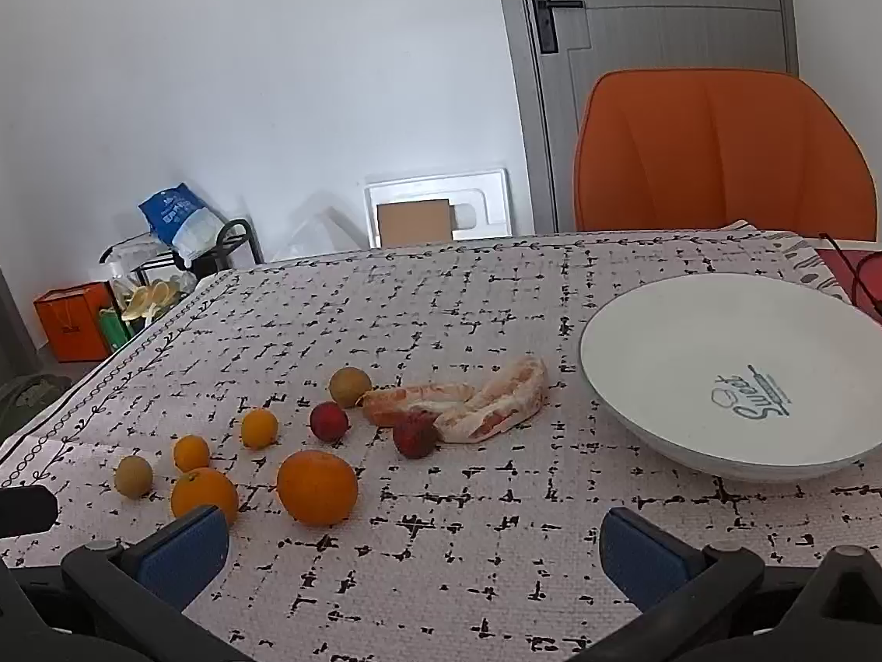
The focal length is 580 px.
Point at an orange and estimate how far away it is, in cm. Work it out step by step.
Pixel: (318, 488)
Endpoints: (317, 450), (317, 526)
Size in pixels = 526 - 450 = 76 px
Physical size: about 3.9 cm
Depth = focal length * physical size / size in pixels = 580 * 3.9 / 76 = 29.8 cm
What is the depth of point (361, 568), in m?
0.27
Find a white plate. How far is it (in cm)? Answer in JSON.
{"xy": [737, 375], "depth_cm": 32.4}
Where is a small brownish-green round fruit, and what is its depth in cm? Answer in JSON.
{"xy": [348, 382], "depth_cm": 37.9}
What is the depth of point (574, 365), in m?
0.38
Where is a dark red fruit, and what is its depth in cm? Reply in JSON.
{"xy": [327, 421], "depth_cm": 35.0}
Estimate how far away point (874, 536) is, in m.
0.20
